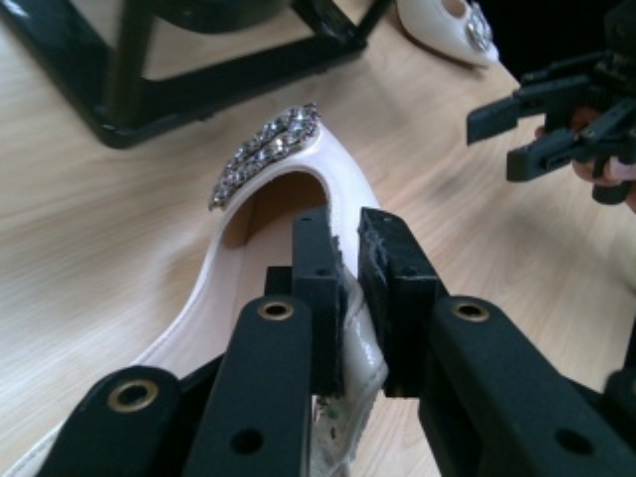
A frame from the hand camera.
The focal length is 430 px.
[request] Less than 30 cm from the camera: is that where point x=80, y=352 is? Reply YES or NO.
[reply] YES
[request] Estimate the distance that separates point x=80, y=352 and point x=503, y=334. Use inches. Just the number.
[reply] 6.9
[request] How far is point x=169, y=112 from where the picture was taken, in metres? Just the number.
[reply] 0.249
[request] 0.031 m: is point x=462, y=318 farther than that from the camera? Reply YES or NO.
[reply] YES
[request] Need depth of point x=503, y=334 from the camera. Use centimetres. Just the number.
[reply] 6.8
